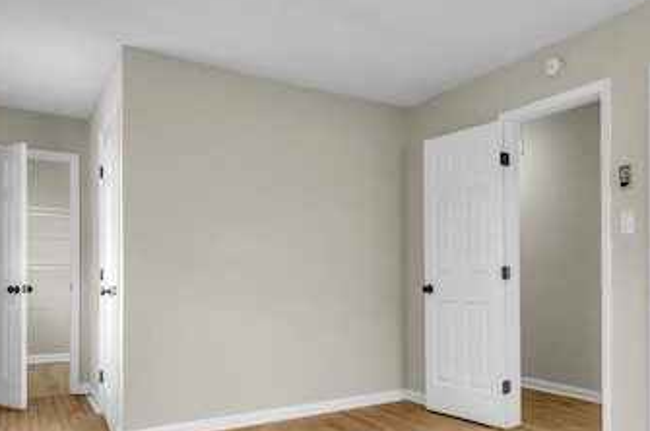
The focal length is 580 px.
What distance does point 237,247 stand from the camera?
4.25m

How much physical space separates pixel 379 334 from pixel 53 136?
338cm

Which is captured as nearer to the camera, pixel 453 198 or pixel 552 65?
pixel 552 65

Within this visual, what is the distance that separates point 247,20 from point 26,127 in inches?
119

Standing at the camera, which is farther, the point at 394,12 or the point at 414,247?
the point at 414,247

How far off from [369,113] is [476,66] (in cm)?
110

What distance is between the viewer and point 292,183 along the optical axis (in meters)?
4.50

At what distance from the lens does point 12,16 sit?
377 cm

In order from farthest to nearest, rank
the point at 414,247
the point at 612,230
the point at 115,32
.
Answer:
the point at 414,247
the point at 115,32
the point at 612,230

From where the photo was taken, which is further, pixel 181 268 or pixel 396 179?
pixel 396 179

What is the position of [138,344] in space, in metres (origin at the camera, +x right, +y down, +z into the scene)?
(-1.13, 0.83, 3.88)

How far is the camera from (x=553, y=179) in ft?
16.2

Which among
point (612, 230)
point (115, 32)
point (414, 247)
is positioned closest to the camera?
point (612, 230)

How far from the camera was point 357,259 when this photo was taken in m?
4.70

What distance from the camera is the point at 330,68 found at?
14.0 ft

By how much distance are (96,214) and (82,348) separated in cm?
131

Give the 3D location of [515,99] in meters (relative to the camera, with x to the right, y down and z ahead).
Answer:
(1.27, -0.77, 3.83)

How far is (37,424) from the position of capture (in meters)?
4.51

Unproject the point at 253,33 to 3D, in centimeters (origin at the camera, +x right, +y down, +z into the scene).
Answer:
(-38, -105, 375)

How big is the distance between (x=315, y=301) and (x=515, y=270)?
155 cm

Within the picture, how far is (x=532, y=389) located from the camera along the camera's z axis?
16.1 feet

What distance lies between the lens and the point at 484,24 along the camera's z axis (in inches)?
133

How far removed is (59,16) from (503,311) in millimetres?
3097
